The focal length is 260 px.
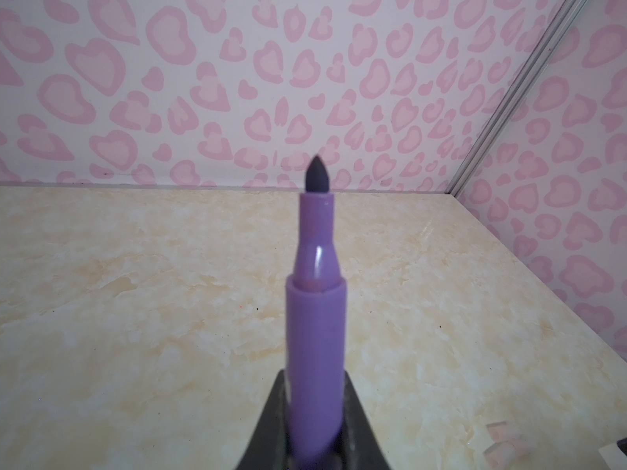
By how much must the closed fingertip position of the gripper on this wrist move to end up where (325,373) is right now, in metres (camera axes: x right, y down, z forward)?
(0.004, -0.022, -0.036)

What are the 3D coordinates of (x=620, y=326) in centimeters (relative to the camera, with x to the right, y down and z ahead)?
(63.7, 17.7, 55.2)

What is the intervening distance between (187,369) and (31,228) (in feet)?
1.077

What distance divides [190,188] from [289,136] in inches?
9.39

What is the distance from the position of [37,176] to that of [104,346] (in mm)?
380

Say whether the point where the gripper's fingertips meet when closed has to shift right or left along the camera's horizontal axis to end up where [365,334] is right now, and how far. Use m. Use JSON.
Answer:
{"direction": "right", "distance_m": 0.081}

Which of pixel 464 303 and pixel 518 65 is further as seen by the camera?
pixel 518 65

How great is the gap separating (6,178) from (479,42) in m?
0.975

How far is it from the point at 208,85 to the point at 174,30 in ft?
0.275

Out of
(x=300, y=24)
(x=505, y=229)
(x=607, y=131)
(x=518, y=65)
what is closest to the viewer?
(x=300, y=24)

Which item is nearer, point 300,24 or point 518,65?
point 300,24

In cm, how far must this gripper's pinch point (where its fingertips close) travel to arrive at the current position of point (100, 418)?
29.6

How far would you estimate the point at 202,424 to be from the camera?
27.9 cm

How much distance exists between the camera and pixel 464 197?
2.811 feet

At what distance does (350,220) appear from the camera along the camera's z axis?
0.605m

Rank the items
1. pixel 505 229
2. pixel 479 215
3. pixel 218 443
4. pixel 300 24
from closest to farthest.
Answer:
pixel 218 443
pixel 300 24
pixel 505 229
pixel 479 215

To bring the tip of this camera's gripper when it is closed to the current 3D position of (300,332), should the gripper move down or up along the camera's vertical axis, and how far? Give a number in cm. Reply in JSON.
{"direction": "up", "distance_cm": 3.1}

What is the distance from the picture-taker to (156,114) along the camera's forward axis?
477 millimetres

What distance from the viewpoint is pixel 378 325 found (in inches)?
16.68

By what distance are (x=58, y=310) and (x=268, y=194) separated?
15.32 inches

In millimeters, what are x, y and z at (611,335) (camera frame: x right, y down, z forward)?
(633, 198, 564)

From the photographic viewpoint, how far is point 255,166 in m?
0.602

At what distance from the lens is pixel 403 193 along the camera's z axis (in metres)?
0.765

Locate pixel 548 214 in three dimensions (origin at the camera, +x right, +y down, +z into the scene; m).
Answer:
(0.582, -0.048, 0.657)

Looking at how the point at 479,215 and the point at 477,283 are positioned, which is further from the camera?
the point at 479,215

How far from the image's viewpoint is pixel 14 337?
0.958 feet

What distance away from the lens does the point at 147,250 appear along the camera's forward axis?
415 mm
